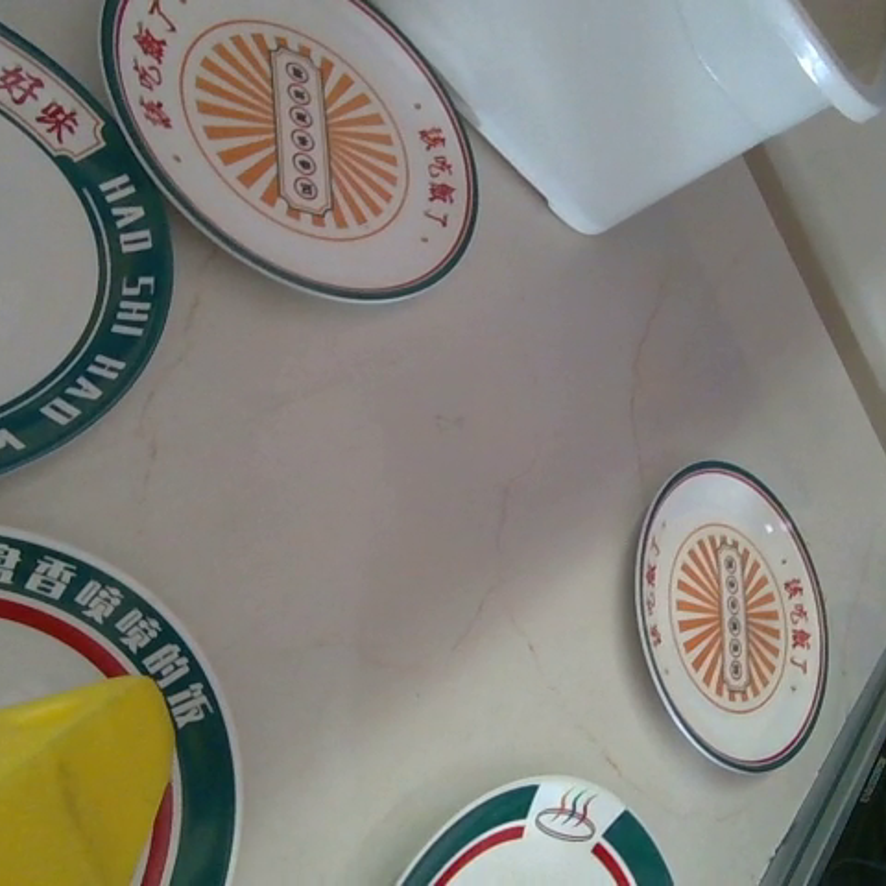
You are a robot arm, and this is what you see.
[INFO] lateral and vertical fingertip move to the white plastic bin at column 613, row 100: right by 4.5cm, up by 6.9cm
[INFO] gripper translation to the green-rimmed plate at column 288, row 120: left by 11.1cm, up by 6.1cm, forward by 30.0cm
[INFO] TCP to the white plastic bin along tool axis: 33.7cm
